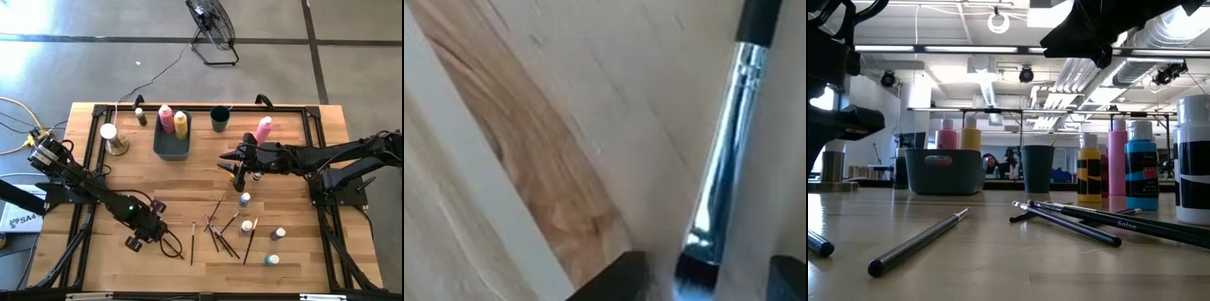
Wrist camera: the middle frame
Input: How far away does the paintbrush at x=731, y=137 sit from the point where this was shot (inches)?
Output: 3.9 in.
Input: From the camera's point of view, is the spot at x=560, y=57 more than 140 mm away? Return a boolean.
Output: False
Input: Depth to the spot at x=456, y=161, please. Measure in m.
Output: 0.106 m.
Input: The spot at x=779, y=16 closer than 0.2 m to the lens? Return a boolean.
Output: True
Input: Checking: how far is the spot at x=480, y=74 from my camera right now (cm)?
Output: 10.4 cm.
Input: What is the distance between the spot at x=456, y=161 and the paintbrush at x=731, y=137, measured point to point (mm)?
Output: 51 mm.
